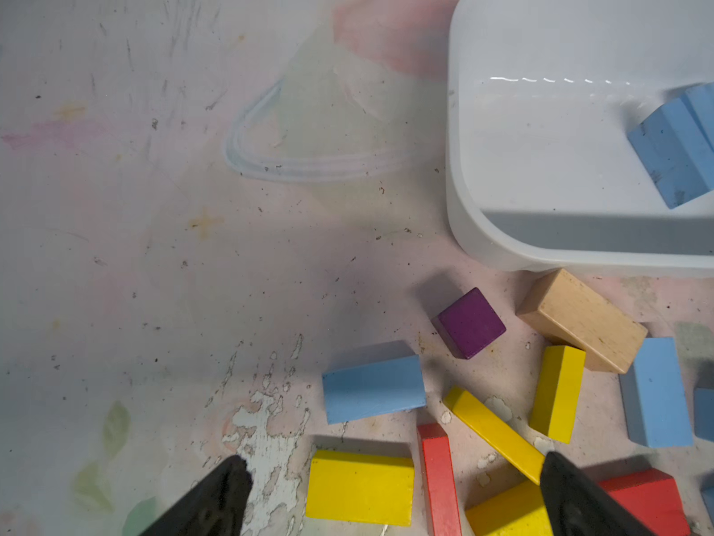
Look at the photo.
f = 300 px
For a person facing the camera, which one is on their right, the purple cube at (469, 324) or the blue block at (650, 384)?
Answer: the purple cube
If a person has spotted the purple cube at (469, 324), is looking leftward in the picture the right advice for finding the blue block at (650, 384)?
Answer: no
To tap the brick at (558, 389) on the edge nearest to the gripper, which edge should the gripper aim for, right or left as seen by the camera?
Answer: left
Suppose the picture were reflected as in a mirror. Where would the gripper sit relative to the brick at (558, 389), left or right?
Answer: right
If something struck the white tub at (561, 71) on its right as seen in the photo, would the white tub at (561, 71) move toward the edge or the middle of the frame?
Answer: the middle
